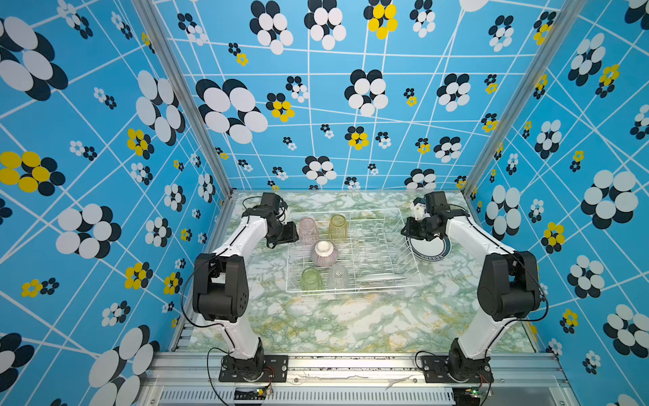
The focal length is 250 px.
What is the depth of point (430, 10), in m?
0.728
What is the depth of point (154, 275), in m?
0.774
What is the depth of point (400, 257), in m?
0.989
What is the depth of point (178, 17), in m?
0.731
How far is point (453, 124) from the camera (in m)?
0.992
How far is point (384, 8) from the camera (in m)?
0.726
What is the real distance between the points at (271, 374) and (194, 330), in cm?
30.3
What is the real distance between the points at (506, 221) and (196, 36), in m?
1.275
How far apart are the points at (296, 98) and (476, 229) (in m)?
0.741
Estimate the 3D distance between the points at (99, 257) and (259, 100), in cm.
68.5
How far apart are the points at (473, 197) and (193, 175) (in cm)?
127.2
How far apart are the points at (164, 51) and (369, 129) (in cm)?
73.1
